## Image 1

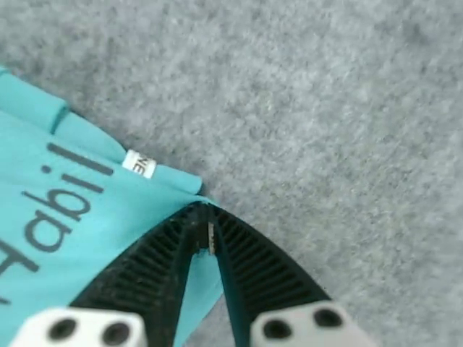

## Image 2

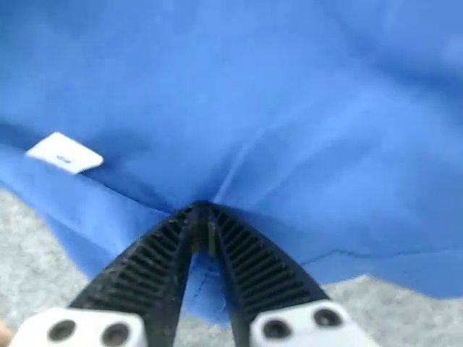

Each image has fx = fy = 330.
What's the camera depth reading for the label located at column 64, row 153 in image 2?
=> 0.127 m.
